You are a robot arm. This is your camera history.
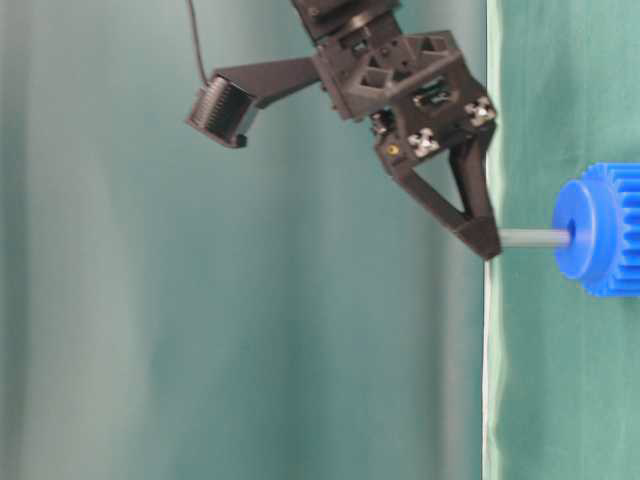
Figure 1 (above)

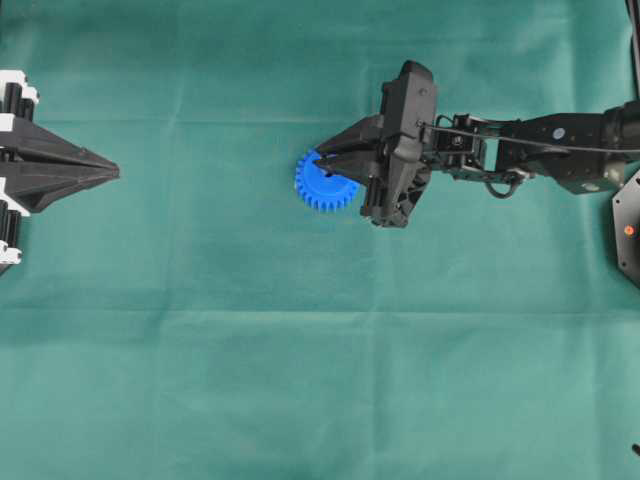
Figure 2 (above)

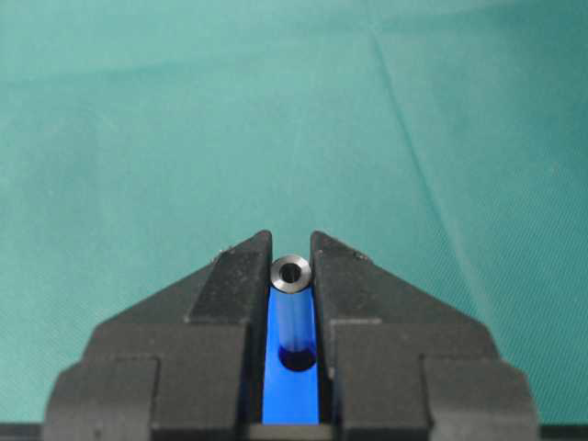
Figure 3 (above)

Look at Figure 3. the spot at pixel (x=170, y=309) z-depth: 100 millimetres
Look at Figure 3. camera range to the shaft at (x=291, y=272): 147 millimetres
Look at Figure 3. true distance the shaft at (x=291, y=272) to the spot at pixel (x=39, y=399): 151 millimetres
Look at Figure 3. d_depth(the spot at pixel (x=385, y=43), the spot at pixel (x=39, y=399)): 96 millimetres
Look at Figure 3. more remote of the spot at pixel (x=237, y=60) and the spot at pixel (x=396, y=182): The spot at pixel (x=237, y=60)
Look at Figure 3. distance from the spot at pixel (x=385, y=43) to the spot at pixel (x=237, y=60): 84 millimetres
